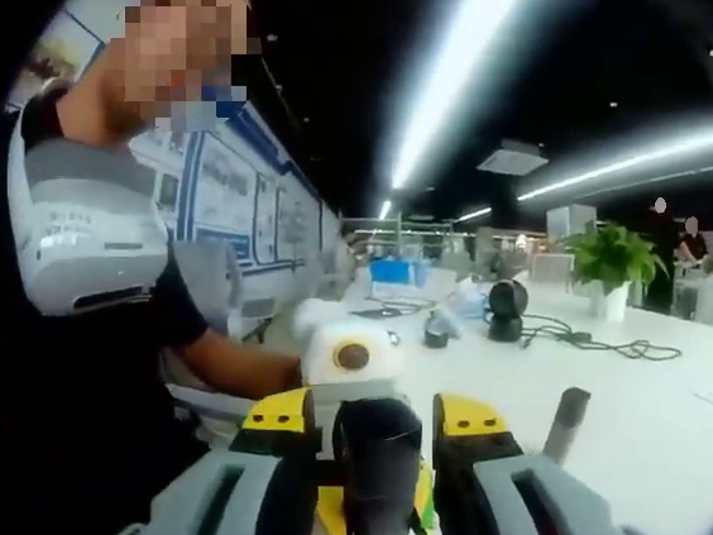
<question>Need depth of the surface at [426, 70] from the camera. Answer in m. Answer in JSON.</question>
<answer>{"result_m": 1.93}</answer>
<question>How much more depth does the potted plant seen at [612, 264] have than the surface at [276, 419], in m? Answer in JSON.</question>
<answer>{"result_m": 0.42}</answer>
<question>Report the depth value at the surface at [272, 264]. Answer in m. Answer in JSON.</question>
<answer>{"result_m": 3.26}</answer>
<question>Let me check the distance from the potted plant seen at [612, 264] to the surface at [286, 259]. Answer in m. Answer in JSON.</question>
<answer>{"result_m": 3.66}</answer>
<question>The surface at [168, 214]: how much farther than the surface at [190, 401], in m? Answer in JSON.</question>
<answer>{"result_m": 0.96}</answer>
